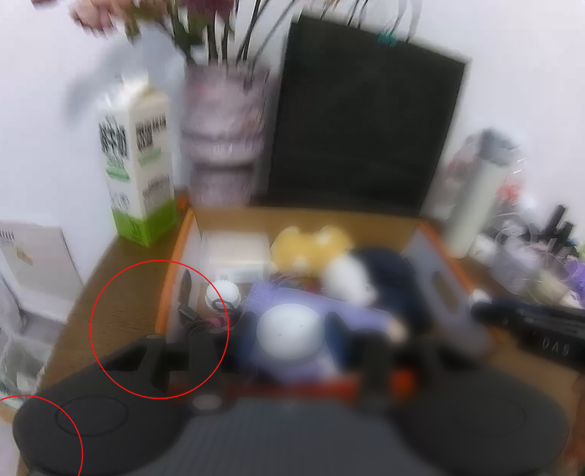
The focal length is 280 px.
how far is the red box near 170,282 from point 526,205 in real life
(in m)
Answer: Approximately 0.700 meters.
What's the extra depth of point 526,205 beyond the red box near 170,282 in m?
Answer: Approximately 0.250 meters.
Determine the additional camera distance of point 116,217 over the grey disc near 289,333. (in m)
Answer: Approximately 0.219 meters.
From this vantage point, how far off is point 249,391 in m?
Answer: Approximately 0.168 meters.
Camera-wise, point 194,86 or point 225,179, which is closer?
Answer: Point 194,86.
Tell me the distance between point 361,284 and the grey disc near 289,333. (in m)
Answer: Approximately 0.191 meters.
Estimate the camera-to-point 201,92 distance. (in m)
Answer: Approximately 0.325 meters.
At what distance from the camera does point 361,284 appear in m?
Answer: Approximately 0.309 meters.
